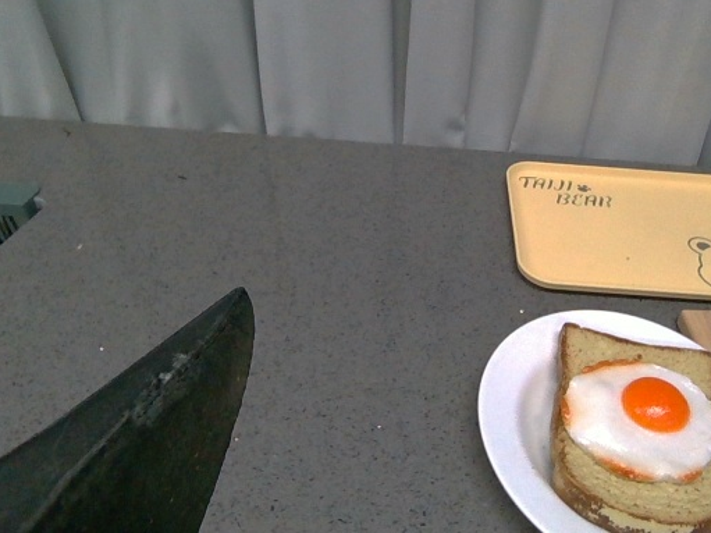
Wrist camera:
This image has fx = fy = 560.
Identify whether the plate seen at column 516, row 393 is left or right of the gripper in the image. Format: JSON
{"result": "right"}
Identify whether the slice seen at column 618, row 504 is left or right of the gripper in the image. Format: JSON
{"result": "right"}
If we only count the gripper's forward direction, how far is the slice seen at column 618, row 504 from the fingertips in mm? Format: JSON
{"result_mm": 103}
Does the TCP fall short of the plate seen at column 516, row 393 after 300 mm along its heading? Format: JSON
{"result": false}
